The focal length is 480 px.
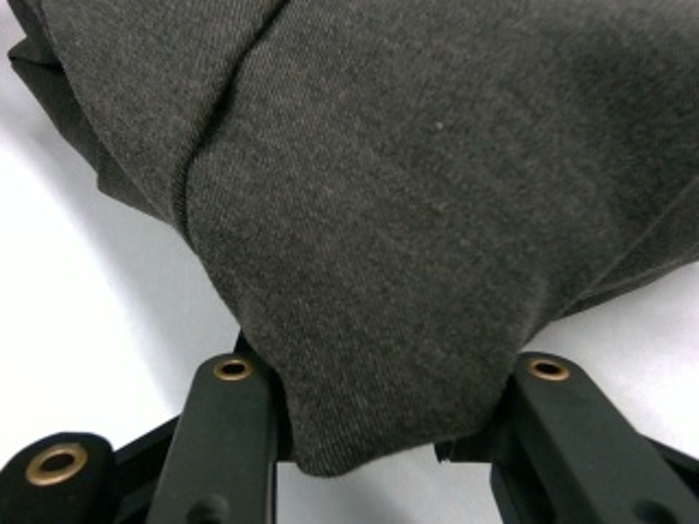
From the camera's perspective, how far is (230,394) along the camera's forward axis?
2.73 inches

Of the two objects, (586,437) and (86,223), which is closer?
(586,437)

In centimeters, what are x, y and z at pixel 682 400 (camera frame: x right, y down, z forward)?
(9.5, 4.0, 14.0)

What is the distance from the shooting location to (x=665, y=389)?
142 mm

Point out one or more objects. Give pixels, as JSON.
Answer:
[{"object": "garment", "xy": [374, 415]}]

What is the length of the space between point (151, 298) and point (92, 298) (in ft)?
0.057

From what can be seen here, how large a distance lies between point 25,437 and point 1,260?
59 millimetres

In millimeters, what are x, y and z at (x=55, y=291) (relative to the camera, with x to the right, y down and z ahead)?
(-89, 9, 139)

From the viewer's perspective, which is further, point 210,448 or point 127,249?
point 127,249

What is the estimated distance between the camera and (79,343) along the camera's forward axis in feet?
0.431

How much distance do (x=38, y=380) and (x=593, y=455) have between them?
13.4 centimetres

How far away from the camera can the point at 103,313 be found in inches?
5.35

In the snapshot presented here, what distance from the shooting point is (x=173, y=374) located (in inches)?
5.04

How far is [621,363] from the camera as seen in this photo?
146mm

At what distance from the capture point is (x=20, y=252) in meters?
0.145

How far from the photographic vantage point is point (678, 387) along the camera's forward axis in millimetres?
142
